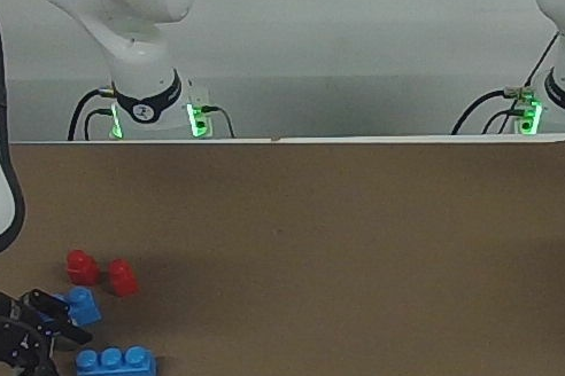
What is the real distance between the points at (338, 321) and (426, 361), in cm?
14.1
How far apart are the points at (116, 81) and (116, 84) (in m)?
0.005
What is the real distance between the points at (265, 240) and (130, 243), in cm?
21.1
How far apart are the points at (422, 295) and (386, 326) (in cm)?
7.9
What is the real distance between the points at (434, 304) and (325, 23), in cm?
101.4
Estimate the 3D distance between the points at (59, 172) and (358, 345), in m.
0.604
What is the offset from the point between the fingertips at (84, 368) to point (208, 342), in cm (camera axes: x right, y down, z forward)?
14.9, -2.9, 6.7
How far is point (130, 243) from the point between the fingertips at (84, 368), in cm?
24.2
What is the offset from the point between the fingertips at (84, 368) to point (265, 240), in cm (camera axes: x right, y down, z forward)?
21.5, -18.0, 17.6
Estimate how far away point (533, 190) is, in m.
1.184
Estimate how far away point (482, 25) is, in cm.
179.4
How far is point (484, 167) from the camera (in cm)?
121.3
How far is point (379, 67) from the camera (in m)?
1.895
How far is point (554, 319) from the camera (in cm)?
103.9
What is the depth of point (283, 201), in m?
1.166
